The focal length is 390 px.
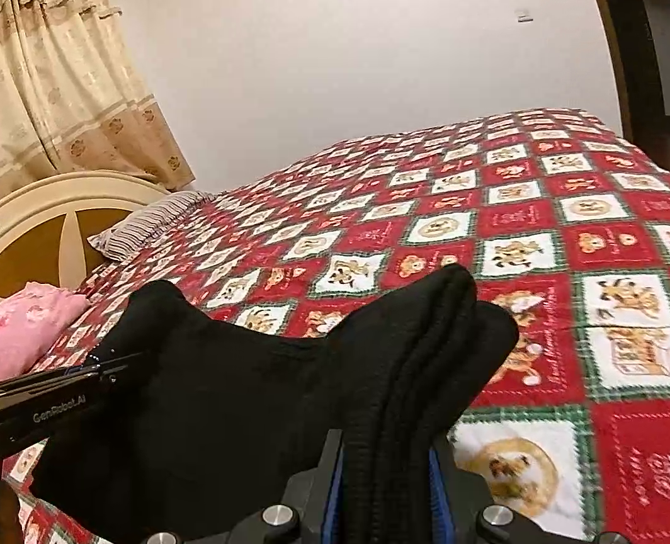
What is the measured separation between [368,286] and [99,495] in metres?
0.33

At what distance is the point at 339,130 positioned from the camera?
2075 mm

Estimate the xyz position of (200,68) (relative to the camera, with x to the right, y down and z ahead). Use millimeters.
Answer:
(-840, -1266, 2045)

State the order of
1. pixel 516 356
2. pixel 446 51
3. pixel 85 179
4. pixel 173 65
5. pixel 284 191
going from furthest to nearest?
pixel 173 65 → pixel 446 51 → pixel 85 179 → pixel 284 191 → pixel 516 356

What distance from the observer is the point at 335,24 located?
182.3 centimetres

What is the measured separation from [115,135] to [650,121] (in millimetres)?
4079

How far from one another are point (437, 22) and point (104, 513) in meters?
2.21

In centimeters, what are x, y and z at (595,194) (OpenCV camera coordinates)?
(32.2, -11.3, 40.7)

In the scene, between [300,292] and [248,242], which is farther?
[248,242]

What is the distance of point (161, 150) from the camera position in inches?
77.10

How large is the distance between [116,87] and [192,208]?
0.90 m

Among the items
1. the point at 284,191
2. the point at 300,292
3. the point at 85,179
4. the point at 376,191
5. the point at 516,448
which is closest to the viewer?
the point at 516,448

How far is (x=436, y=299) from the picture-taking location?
13.3 cm

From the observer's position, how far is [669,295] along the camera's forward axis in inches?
8.76

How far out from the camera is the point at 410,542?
0.08m

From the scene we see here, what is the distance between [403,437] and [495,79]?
212.8 centimetres

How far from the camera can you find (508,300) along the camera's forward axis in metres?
0.30

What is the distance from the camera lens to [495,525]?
0.06 meters

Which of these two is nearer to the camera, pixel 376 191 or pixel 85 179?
pixel 376 191

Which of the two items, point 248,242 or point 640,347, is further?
point 248,242

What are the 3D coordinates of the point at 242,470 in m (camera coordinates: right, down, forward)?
(-0.042, 0.083, 0.148)

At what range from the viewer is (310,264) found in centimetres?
51.4

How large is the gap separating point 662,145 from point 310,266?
10.849 feet
